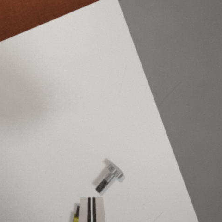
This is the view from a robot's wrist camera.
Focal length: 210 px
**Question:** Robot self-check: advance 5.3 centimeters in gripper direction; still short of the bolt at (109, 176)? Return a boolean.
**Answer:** true

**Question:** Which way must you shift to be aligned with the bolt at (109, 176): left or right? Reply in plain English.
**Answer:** Easy: right.

